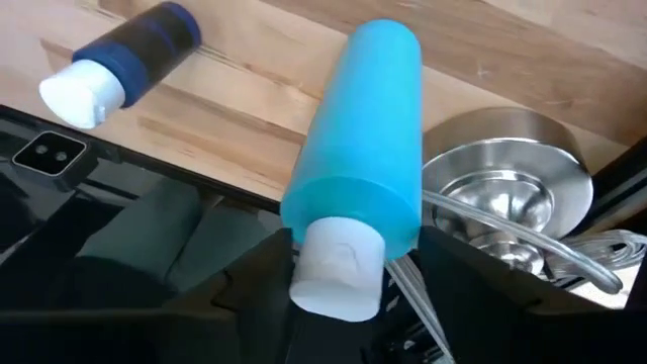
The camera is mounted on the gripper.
Q: how far r the fingers from the small blue-banded paint bottle at (128, 59)
Reply in plain English.
A: From the end effector fingertips to the small blue-banded paint bottle at (128, 59) it is 14.9 centimeters.
Q: How much left-right adjustment before the fingers are lined up with the blue bottle at (351, 205)? Reply in plain English.
A: The side-to-side move that centers the gripper on the blue bottle at (351, 205) is 0.4 centimeters left.
Q: State the lateral offset of the white cap at (336, 289) with respect to the gripper tips. Reply in plain English.
A: The off-center distance of the white cap at (336, 289) from the gripper centerline is 0.9 centimeters left.
